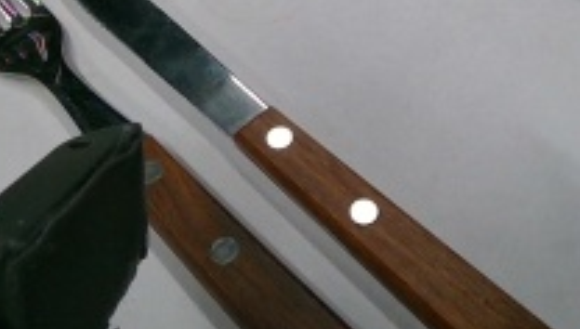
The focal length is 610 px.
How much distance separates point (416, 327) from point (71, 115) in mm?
97

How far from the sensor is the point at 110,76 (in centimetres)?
16.4

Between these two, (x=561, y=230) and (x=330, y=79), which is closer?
(x=561, y=230)

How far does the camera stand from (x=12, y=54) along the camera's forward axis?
0.169m

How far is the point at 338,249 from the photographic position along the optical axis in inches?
5.28

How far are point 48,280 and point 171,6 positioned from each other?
12.5cm

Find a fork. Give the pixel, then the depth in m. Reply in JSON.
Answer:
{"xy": [20, 26], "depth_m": 0.174}

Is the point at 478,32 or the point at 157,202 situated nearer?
the point at 157,202

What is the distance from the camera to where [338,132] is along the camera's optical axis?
5.89 inches

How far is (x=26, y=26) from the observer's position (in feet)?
0.571

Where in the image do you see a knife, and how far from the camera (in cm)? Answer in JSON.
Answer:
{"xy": [352, 210], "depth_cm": 12.9}

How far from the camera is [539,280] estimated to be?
0.127 meters

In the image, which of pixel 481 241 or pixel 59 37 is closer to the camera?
pixel 481 241

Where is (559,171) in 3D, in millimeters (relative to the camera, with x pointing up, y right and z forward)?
(-2, 63, 139)

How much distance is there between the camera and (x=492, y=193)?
0.138 m

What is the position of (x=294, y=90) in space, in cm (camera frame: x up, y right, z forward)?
(1.9, 0.1, 15.7)

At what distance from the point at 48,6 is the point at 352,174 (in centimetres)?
10.9

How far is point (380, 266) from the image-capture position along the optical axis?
123 mm

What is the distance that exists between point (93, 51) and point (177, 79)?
0.096 ft
